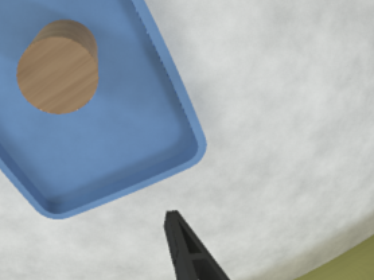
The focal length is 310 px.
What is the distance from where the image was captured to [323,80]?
29.8cm

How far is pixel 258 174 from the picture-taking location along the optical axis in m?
0.340

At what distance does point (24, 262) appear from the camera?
33.6 centimetres

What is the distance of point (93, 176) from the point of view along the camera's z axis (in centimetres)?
28.4

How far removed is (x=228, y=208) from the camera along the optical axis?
35.7 centimetres

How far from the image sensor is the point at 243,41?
0.254 m

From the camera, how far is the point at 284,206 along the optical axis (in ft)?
1.263

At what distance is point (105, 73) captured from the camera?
9.22 inches
